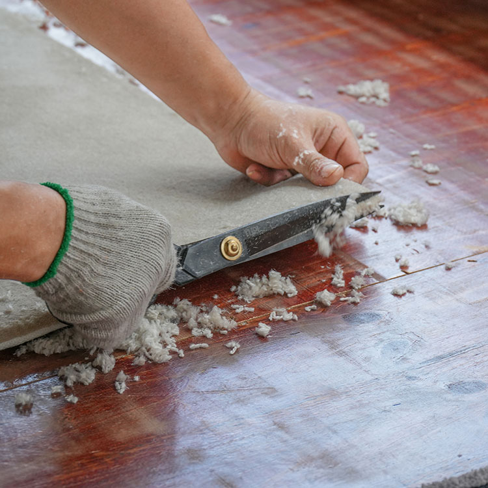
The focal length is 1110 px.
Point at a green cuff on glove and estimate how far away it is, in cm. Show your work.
Location: (66, 237)
Endpoints: (41, 284), (67, 190)
Apparent span = sqrt((67 - 41)^2 + (284 - 190)^2) = 98 px
Physical span: about 7.4 cm
Depth = focal length * physical span / apparent span = 1110 * 7.4 / 98 = 83.8 cm
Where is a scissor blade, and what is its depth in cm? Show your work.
Location: (257, 238)
Endpoints: (177, 269), (376, 191)
Apparent span = sqrt((376 - 177)^2 + (269 - 191)^2) = 214 px
Physical span: about 18.4 cm
Depth = focal length * physical span / apparent span = 1110 * 18.4 / 214 = 95.4 cm
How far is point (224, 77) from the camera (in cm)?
104.6
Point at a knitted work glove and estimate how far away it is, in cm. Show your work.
Location: (107, 263)
Endpoints: (93, 344), (120, 193)
Apparent span = sqrt((120 - 93)^2 + (344 - 193)^2) = 153 px
Physical span: about 11.8 cm
Depth = focal length * physical span / apparent span = 1110 * 11.8 / 153 = 85.6 cm
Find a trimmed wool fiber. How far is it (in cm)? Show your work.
Location: (264, 286)
Endpoints: (231, 289), (293, 284)
Apparent span = sqrt((293 - 231)^2 + (289 - 284)^2) = 62 px
Physical span: about 5.3 cm
Depth = focal length * physical span / apparent span = 1110 * 5.3 / 62 = 94.9 cm
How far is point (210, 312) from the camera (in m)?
0.916
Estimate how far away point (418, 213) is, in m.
1.057
